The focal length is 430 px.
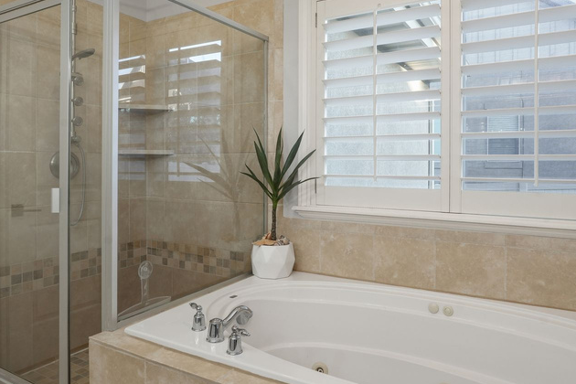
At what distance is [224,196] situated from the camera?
6.94ft

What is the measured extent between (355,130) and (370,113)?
0.11 m

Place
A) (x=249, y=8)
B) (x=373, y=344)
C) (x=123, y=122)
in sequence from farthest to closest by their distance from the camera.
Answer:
(x=249, y=8) → (x=373, y=344) → (x=123, y=122)

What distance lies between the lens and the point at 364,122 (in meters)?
2.07

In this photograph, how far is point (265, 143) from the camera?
2340mm

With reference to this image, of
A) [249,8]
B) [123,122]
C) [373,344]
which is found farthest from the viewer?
[249,8]

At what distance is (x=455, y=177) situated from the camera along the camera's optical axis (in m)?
1.86

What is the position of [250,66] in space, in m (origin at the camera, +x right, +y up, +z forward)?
(-0.20, 0.67, 2.22)

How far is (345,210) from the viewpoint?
211 cm

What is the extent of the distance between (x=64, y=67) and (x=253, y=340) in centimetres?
135

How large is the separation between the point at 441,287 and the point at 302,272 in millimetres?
713

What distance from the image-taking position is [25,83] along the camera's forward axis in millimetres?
1843

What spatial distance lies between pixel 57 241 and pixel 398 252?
1477 millimetres

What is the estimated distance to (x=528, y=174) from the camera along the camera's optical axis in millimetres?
1718

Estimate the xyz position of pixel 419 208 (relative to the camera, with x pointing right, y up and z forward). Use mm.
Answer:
(609, -71, 1961)

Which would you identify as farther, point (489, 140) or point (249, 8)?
point (249, 8)

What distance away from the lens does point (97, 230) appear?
1.59 metres

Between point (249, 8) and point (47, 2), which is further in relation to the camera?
point (249, 8)

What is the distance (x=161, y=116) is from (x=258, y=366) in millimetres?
1027

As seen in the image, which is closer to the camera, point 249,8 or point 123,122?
point 123,122

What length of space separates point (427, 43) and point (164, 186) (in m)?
1.34

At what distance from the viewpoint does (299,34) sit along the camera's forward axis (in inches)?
87.4

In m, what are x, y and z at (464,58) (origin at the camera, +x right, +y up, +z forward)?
(0.77, 0.59, 1.82)
